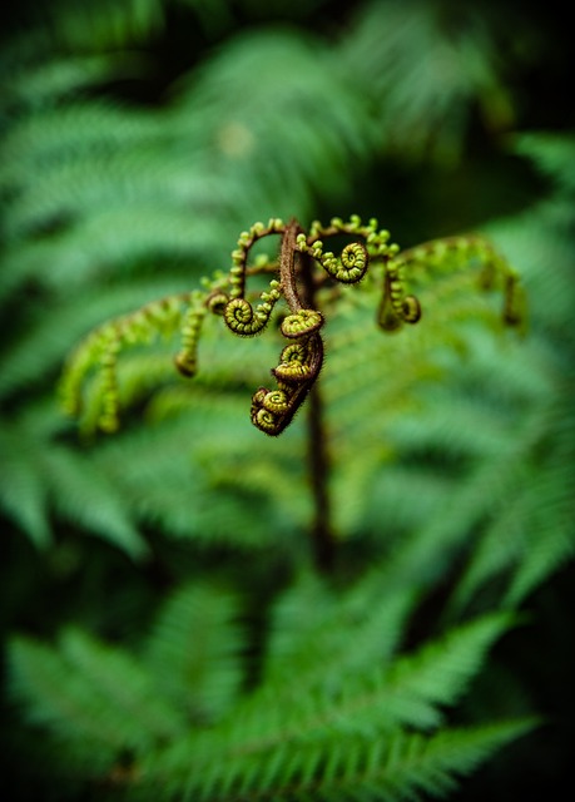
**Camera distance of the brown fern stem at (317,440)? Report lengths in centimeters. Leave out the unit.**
50.1

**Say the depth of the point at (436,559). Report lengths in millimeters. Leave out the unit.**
575

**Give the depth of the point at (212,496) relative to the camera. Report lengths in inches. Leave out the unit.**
23.9

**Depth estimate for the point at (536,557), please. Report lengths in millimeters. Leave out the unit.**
500

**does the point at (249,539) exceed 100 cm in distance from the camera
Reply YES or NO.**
NO

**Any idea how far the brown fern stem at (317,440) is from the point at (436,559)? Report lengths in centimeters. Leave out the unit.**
11.8

